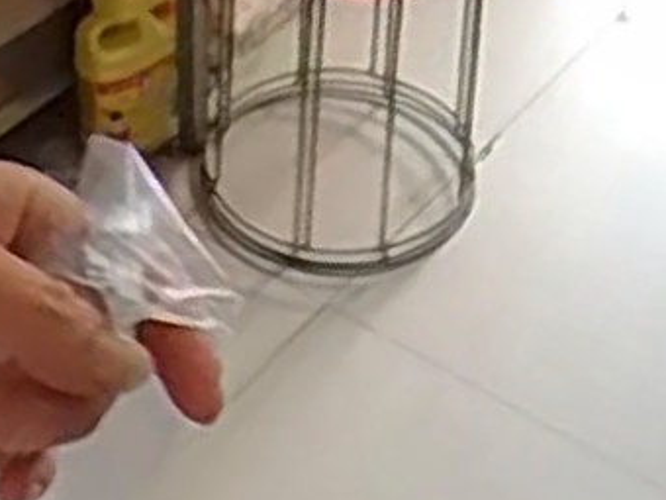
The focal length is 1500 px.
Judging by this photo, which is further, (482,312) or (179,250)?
(482,312)

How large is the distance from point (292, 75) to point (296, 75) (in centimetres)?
1.0

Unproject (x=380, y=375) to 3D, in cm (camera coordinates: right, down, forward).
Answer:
(5.5, 14.4, 172.1)

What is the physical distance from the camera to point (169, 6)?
1.717 metres

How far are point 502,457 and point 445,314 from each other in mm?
249

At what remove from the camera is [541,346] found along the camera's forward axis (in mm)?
1764

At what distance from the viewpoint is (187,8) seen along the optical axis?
5.738 ft

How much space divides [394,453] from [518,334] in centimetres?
22.5

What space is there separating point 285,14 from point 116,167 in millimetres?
1567

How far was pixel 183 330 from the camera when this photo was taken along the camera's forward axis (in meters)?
0.377

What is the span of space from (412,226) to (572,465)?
38.0 centimetres

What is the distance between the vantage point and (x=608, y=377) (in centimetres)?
173.4

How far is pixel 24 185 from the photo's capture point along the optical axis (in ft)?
1.291

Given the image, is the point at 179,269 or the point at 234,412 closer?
the point at 179,269

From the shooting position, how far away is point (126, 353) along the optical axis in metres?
0.366

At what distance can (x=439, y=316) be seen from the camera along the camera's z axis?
72.51 inches

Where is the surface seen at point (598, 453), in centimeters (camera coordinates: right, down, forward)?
(28.9, 22.2, 162.6)

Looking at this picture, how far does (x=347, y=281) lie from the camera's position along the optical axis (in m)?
1.747

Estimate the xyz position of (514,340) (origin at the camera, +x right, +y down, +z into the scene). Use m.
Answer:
(0.217, 0.108, 1.792)

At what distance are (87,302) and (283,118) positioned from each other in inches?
60.41
